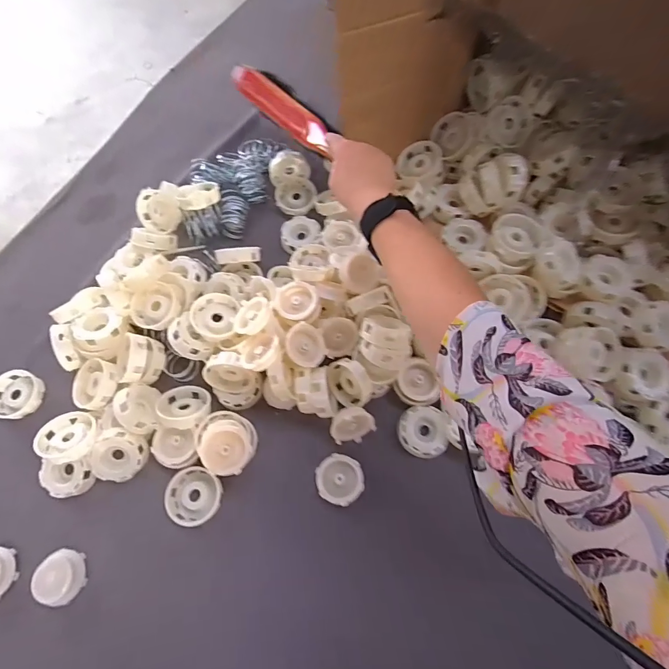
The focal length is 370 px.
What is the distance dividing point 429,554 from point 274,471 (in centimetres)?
22.6

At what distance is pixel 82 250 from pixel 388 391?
0.520 metres

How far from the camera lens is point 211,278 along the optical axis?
1.651ft

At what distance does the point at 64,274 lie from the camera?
0.573 meters

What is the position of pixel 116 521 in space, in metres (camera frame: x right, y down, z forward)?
(-0.272, 0.233, 0.466)

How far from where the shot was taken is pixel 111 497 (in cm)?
46.2

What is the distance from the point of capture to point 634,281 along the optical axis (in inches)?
15.96

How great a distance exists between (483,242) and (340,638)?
522 millimetres

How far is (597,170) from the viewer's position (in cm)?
41.4

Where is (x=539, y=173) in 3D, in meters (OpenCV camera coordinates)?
(0.251, -0.198, 0.458)

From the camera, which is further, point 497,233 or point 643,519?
point 497,233

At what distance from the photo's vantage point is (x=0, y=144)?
4.546 ft

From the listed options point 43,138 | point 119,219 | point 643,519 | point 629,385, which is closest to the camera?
point 643,519

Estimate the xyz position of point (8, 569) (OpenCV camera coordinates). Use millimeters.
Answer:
(-358, 258, 409)

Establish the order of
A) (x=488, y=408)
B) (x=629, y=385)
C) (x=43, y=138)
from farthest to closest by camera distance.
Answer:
(x=43, y=138) > (x=629, y=385) > (x=488, y=408)

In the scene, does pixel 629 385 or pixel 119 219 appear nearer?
pixel 629 385

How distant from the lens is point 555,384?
225mm

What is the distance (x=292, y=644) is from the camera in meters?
0.471

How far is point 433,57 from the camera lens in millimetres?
440

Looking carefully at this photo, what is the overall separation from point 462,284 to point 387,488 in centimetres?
30.4

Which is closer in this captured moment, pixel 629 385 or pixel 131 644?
pixel 629 385

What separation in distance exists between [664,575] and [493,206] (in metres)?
0.404

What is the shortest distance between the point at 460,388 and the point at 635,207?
34.7 centimetres
